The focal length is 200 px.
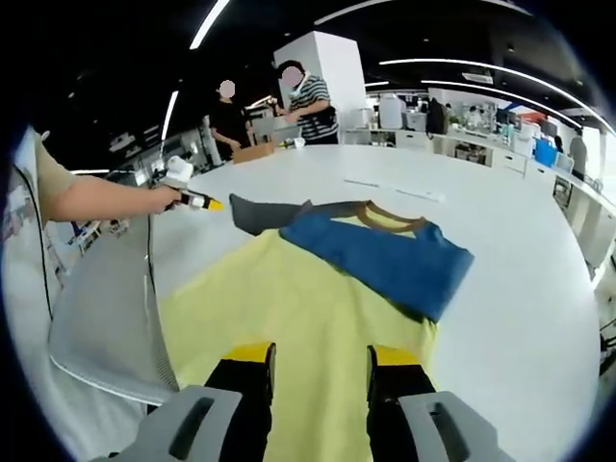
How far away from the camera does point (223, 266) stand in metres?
0.32

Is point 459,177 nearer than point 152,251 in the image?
No

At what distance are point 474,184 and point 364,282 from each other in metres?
0.54

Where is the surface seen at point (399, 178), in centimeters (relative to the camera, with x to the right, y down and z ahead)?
(24.8, -20.5, 53.9)

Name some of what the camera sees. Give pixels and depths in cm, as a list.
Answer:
- shirt (318,318): 21.4 cm

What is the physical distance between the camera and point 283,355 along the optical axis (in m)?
0.18

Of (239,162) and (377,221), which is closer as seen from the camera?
(377,221)

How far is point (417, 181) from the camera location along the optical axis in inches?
20.07

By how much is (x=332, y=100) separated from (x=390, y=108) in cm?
90.0

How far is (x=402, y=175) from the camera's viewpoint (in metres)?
0.56

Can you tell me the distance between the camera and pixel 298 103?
1350mm

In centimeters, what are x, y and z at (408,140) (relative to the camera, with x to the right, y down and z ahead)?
(104.8, -122.3, 189.4)

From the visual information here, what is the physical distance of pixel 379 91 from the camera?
14.367 feet

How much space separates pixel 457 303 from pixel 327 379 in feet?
0.55

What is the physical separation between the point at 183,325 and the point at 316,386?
19.8cm

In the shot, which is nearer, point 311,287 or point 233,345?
point 233,345

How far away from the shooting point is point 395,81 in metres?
4.17

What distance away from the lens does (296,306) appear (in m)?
0.23
